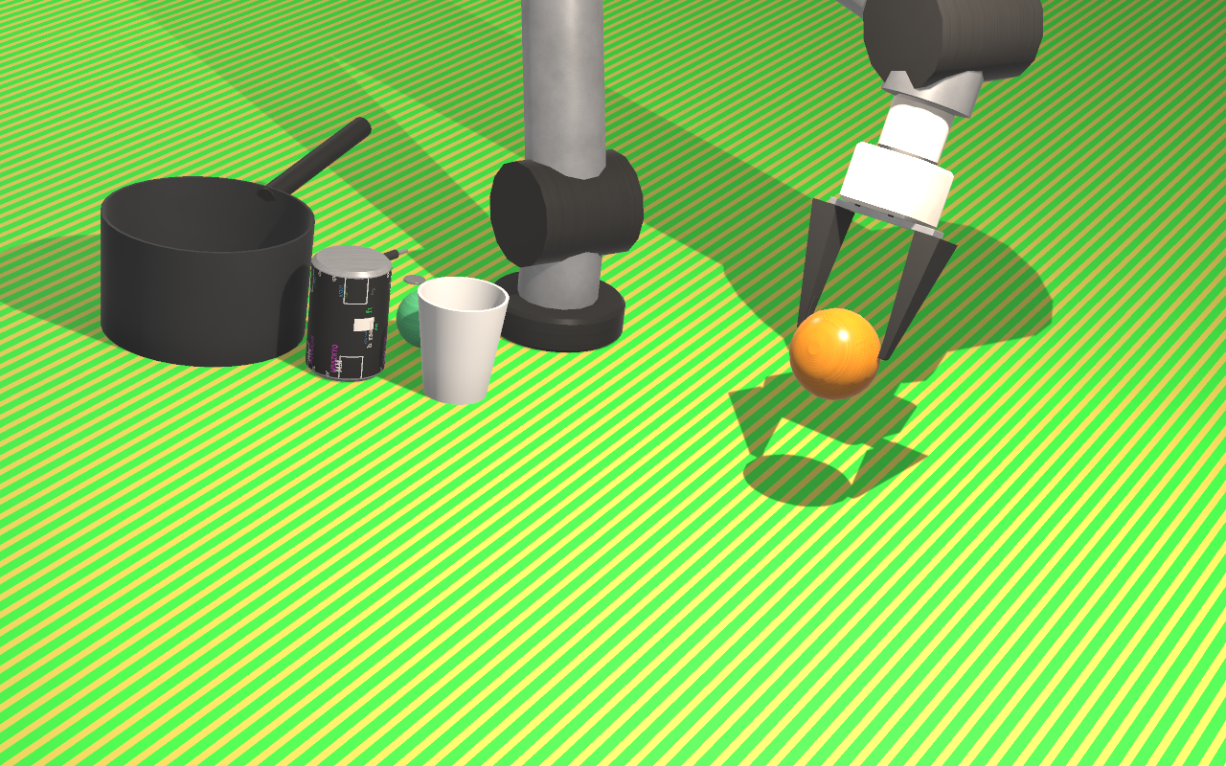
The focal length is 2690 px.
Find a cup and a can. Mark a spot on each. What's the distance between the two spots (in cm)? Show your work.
Cup: at (459, 336), depth ≈ 243.3 cm
Can: at (348, 313), depth ≈ 245.9 cm
Difference in the image plane ≈ 10.5 cm
Depth difference = 245.9 - 243.3 = 2.6 cm
Total distance = sqrt(difference in the image plane^2 + depth difference^2) = sqrt(10.5^2 + 2.6^2) = 10.8 cm
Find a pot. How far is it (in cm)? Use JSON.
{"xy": [212, 287], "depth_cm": 245.5}
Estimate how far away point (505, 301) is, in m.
2.453
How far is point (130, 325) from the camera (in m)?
2.490
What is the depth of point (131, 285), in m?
2.473
